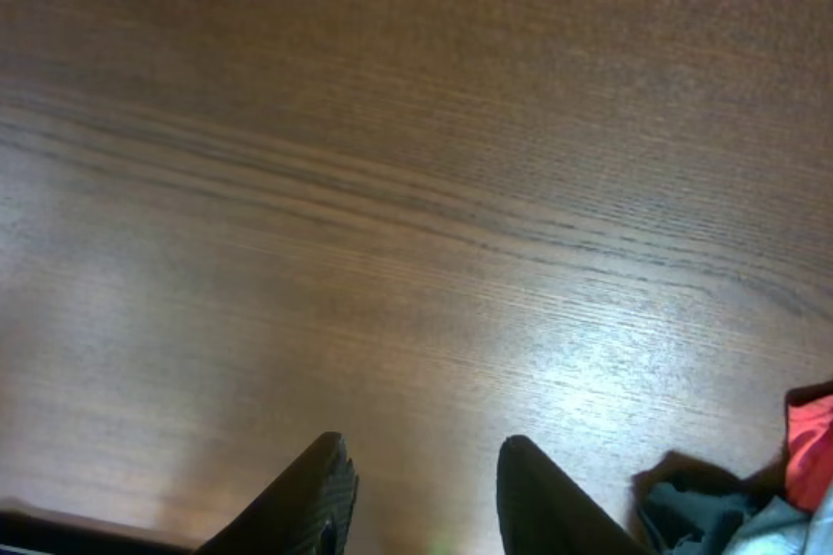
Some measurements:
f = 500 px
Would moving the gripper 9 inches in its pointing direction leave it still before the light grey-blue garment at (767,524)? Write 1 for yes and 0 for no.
0

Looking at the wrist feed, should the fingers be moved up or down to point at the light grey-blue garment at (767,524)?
down

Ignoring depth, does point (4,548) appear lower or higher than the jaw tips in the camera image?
lower

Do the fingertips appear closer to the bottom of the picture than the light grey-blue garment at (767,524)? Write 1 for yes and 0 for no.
0

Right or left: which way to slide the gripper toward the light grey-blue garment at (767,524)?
right

